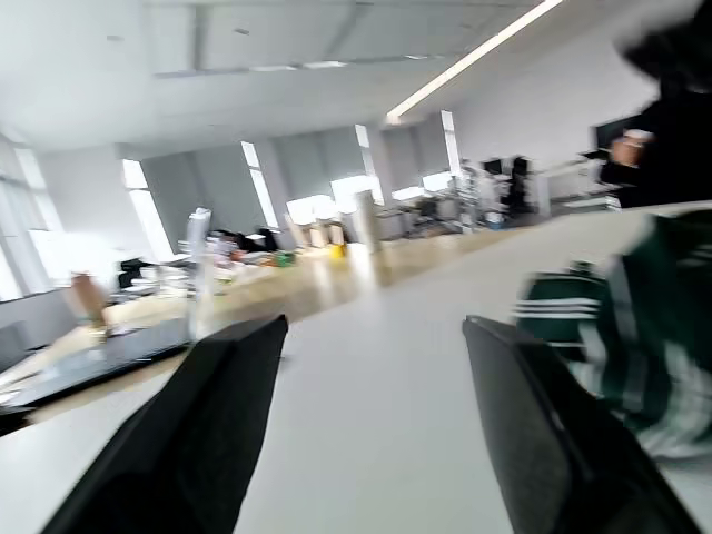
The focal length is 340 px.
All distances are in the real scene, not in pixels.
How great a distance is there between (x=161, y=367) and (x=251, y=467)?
0.478m

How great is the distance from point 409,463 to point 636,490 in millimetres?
156

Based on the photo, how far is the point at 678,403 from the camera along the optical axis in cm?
13.6

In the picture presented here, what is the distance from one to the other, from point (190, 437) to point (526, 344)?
66mm

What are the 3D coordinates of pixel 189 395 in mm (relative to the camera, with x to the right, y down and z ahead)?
(-31, 19, 60)

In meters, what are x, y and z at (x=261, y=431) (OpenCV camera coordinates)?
(-0.025, 0.036, 0.084)

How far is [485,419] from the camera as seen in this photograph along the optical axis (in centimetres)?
8.6

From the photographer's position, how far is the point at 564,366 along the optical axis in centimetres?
6.6

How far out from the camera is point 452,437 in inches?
7.68

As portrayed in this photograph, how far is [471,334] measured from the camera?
0.095 m

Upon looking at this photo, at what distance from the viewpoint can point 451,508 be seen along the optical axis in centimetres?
15.1

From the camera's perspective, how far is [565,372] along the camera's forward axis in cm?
6.4

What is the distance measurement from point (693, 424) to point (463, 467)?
0.099 metres

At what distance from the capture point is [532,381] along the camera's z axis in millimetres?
63

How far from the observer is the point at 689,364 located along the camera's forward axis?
13.5 cm

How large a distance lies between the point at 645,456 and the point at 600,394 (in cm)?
11.6

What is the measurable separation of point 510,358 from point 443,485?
0.410 ft

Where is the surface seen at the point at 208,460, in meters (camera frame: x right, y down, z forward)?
(-0.028, 0.031, 0.061)
